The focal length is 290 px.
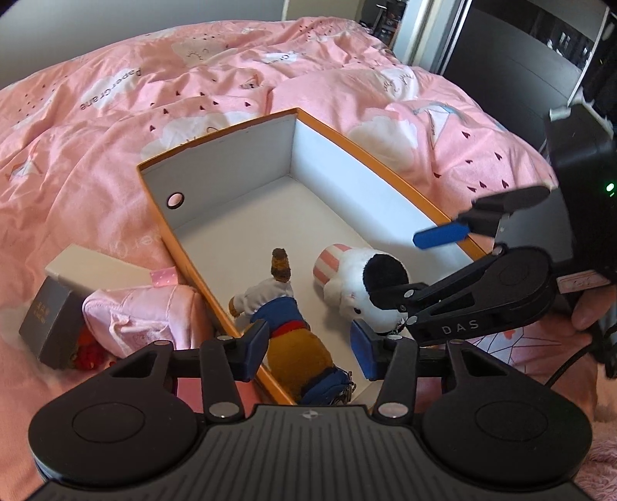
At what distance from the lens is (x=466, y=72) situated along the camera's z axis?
1460mm

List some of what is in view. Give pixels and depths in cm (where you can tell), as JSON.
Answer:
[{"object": "cream box", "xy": [100, 270], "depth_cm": 24.8}, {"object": "black ear", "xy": [385, 275], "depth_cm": 20.7}, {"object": "dark grey box", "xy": [50, 320]}, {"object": "pink flat box", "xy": [185, 389]}, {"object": "dark wardrobe", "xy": [521, 66], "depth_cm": 110.3}, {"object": "orange-rimmed white box", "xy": [360, 187], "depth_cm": 32.8}]

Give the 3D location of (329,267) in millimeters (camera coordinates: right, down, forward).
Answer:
(20, 9, 284)

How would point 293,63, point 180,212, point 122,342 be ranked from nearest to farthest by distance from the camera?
1. point 122,342
2. point 180,212
3. point 293,63

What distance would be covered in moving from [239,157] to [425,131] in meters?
0.292

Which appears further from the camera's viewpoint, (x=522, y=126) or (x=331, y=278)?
(x=522, y=126)

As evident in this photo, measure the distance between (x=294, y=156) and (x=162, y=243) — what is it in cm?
21.5

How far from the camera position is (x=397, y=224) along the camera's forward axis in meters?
0.313

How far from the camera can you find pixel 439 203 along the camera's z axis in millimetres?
397

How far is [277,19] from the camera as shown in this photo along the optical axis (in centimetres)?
155.8

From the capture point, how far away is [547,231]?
0.120 m

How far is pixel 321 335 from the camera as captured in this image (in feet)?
0.968

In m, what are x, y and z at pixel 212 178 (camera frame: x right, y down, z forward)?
(-0.117, -0.096, 0.327)

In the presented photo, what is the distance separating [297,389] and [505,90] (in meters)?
2.054

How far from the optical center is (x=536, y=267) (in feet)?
0.362

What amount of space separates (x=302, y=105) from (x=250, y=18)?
178.1 cm

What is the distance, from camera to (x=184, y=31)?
75.7 cm

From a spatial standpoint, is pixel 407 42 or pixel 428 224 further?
pixel 407 42
